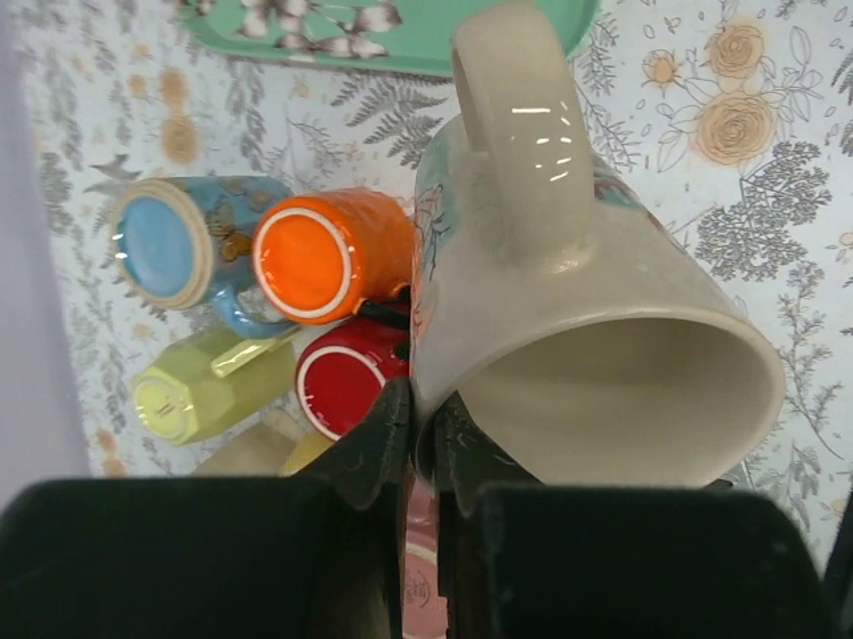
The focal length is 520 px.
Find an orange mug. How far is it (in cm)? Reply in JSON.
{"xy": [333, 252], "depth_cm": 31.7}
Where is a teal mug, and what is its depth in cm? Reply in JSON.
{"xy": [181, 229], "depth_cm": 31.5}
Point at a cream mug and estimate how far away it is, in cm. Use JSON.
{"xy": [593, 352], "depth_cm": 17.1}
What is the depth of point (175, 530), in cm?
3.2
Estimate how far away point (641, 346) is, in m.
0.161
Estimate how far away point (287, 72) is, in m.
0.385
